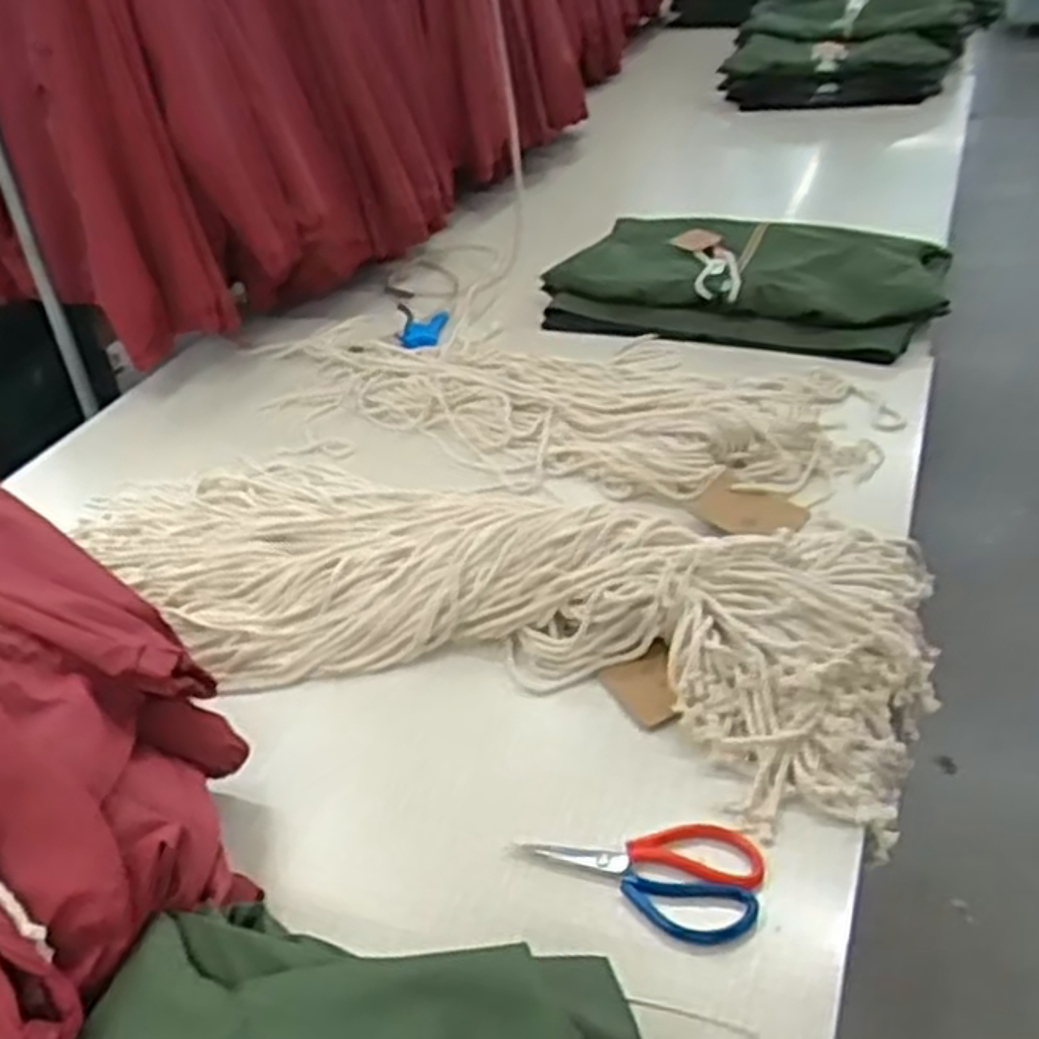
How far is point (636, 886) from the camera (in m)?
0.82
